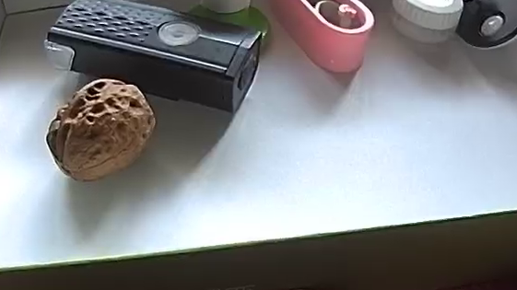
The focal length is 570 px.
If air were blown at the walnut from the photo's middle outward, which way would the walnut be pushed, right or left?
Answer:
Left.
If the picture were flipped upside down, would the pink clip be above the walnut?
Answer:
No.
Along the image's horizontal, which way should someone push the white cap near x=425, y=4 to move it toward the walnut, left or right?
Answer:
Left.
Suppose someone at the camera is told the pink clip is leftward of the white cap near x=425, y=4. Were they told the truth?
Answer:
Yes.
